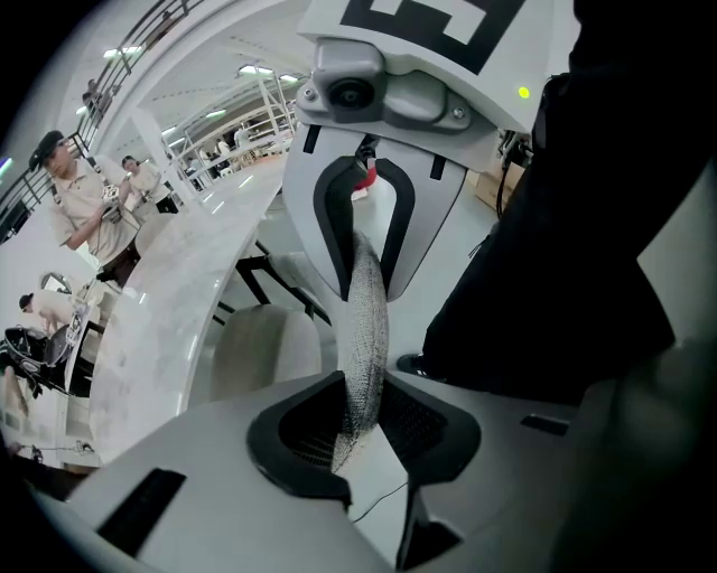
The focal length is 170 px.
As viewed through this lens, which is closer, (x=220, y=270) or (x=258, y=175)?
(x=220, y=270)

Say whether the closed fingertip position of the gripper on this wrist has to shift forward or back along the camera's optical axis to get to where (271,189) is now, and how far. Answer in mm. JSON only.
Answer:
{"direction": "forward", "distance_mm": 274}

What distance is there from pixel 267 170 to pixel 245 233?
0.434 meters

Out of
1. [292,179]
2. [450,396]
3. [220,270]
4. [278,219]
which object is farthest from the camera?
[278,219]

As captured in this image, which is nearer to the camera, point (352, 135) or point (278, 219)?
point (352, 135)

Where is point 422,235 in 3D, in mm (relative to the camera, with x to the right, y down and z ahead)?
(38, -31, 93)

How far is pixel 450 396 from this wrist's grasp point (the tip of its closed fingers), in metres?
0.060

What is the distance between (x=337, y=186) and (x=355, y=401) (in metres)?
0.126

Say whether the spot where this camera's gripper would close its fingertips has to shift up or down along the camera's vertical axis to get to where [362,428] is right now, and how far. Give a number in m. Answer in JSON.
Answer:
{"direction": "down", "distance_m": 0.027}

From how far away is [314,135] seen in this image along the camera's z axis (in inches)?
2.74

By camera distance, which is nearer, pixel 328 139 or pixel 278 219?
pixel 328 139

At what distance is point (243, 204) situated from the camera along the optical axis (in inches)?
14.31

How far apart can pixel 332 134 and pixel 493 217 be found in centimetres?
193.4

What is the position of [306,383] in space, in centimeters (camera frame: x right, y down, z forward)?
(-2.8, 5.2, 8.2)

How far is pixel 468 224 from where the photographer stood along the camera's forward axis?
4.309 ft

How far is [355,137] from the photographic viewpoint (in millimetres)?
67

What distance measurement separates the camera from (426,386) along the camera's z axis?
0.075m

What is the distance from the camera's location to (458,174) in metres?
0.069

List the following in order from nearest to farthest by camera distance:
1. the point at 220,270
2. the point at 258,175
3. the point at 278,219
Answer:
the point at 220,270, the point at 258,175, the point at 278,219

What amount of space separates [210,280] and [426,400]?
0.318 meters

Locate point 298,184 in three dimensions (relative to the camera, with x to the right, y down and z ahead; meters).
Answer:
(-0.033, -0.059, 0.083)

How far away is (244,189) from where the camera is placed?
1.424 ft

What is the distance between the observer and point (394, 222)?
3.67 inches

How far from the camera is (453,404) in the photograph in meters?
0.054

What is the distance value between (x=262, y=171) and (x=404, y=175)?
0.703 metres

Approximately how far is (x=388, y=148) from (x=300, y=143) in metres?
0.046

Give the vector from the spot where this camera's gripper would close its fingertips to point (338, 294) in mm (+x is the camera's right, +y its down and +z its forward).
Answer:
(-22, -48, 11)
